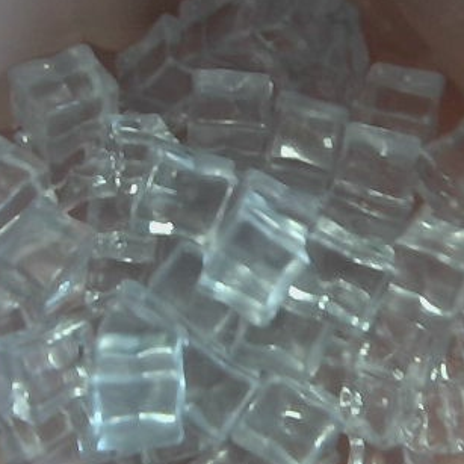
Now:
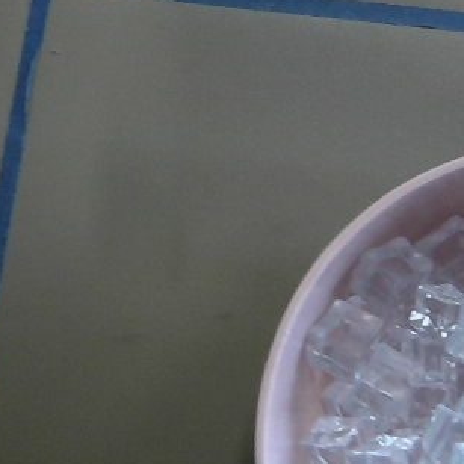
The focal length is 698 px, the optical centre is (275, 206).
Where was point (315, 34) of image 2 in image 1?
out of view
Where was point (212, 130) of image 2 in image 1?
out of view
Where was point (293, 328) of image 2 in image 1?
out of view
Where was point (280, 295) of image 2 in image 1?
out of view
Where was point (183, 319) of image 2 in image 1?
out of view
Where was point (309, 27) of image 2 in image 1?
out of view
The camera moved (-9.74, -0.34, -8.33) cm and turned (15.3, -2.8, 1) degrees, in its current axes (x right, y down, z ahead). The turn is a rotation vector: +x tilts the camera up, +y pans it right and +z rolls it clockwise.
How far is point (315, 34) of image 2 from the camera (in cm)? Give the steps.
Same point in image 1: out of view, so can't triangulate
Estimated depth ≈ 34.4 cm
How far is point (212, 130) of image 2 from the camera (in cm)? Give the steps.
Same point in image 1: out of view, so can't triangulate
Estimated depth ≈ 34.2 cm
